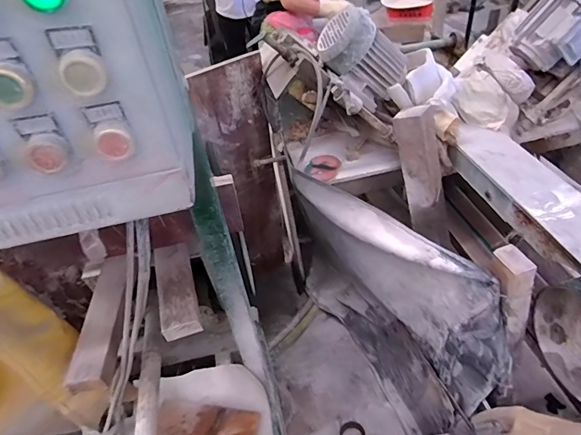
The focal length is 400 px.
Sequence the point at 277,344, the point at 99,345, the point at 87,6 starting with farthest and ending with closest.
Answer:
the point at 277,344 > the point at 99,345 > the point at 87,6

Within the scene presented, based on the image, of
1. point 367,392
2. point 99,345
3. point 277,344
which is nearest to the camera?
point 99,345

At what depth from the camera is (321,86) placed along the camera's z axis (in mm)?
1003

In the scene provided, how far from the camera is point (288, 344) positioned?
1478 millimetres

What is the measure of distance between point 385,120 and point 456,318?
0.561 meters

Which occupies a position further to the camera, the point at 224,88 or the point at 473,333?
the point at 224,88

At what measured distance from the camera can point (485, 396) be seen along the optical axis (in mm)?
991

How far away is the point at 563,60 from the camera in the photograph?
1.107 meters

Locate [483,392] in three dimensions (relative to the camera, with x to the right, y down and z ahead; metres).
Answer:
(0.491, 0.444, 0.992)

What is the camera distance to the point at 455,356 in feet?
3.331

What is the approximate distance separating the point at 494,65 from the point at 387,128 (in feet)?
1.200

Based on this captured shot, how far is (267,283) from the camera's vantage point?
5.412 ft

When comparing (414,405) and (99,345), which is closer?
(99,345)

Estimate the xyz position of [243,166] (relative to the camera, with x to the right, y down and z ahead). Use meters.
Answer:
(-0.154, -0.171, 1.338)

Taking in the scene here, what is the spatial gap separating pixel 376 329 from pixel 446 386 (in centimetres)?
34.4

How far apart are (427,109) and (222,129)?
0.591 m

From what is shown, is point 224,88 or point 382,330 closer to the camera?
point 224,88

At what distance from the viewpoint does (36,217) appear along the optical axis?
37.0cm

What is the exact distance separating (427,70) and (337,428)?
1.084 metres

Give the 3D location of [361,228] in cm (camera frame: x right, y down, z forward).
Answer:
(18.8, 2.8, 104.7)

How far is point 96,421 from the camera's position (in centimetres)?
85.5

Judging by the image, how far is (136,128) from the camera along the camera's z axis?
334 millimetres

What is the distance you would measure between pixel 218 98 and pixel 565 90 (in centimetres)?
100.3
